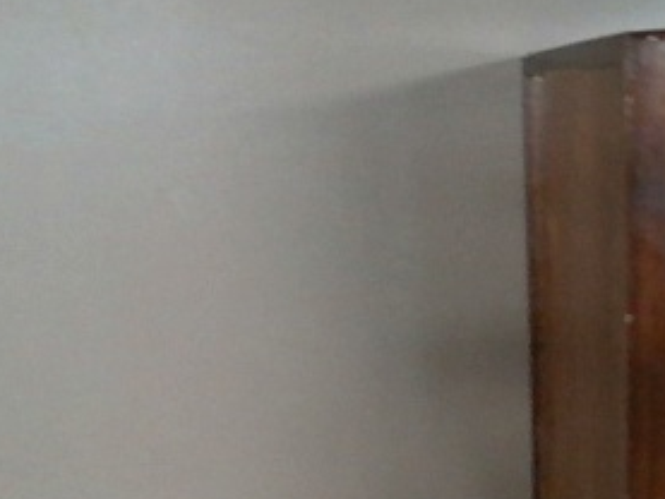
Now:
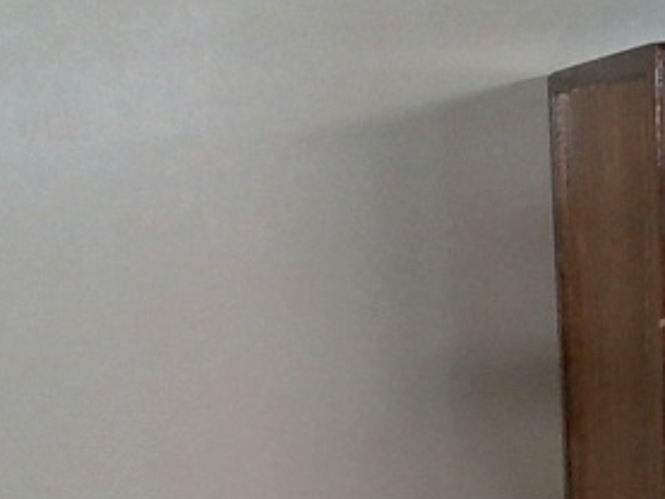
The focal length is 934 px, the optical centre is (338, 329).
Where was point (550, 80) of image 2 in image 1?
[525, 62]
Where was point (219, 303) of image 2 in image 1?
[184, 284]
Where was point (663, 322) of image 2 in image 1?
[629, 318]
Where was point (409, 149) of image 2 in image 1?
[380, 130]
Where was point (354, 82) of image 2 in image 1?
[324, 60]
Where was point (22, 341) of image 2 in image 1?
out of view
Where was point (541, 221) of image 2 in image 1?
[513, 206]
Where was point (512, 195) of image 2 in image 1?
[484, 178]
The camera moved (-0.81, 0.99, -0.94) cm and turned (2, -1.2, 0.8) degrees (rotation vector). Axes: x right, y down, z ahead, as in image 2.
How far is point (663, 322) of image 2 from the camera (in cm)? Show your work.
Same point in image 1: (629, 318)
Lens distortion: small
Without the rotation = (629, 318) rotated by (-2, 1.2, -0.8) degrees = (651, 346)
Shift in y = 346 - 322 = 24 px
Pixels from centre = 346 - 329 = 17 px
Depth = (focal length * move down - pixels from centre * move ahead) / shift = (934 * 0.99 - 17 * (-0.94)) / 24 = (924.66 - (-15.98)) / 24 = 940.64 / 24 = 39.2 cm
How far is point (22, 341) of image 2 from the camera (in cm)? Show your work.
Same point in image 1: out of view, so can't triangulate
Estimated depth ≈ 61.8 cm
